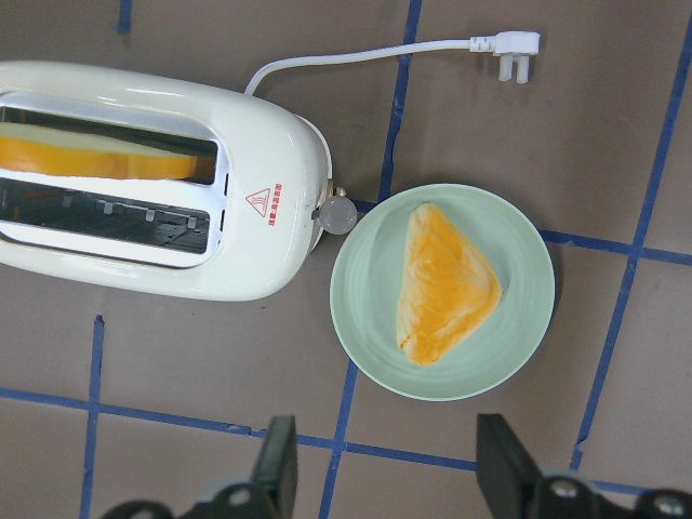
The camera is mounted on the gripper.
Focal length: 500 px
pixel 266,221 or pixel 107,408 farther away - Pixel 107,408.
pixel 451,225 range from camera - 0.43 m.
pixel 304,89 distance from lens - 0.44 m.
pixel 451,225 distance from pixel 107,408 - 0.38 m.
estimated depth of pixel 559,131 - 0.44 m.
